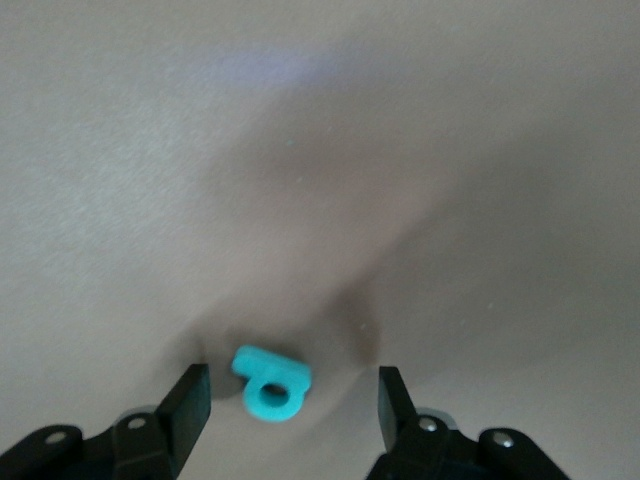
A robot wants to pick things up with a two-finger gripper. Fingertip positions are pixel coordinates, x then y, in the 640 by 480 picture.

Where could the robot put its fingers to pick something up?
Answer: [[239, 455], [304, 305]]

